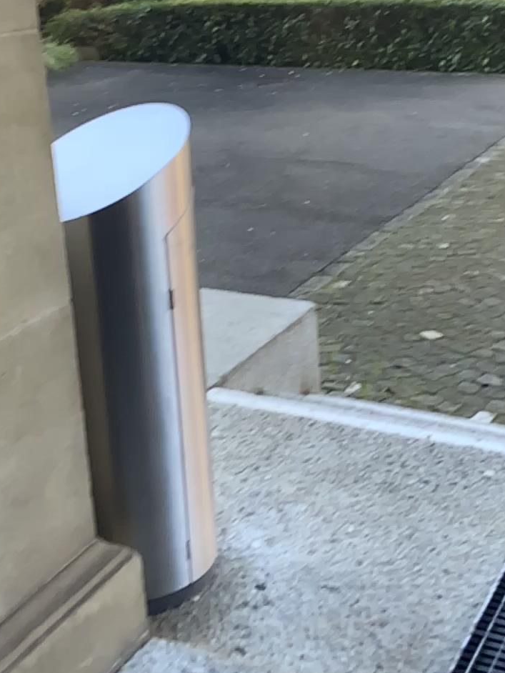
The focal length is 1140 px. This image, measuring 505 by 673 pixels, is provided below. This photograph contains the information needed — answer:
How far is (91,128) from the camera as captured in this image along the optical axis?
2.54 metres

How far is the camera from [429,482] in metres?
3.01

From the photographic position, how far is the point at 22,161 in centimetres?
202

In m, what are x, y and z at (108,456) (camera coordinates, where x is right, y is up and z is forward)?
(-0.30, -0.24, 2.42)

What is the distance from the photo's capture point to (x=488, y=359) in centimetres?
473

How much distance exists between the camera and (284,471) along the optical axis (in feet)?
10.2

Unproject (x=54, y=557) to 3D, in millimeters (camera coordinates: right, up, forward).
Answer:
(-381, -424, 2306)

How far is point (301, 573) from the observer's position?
2.67 m

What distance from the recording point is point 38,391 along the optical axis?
2181mm

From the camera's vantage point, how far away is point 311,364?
4623 millimetres

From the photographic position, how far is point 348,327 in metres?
5.01
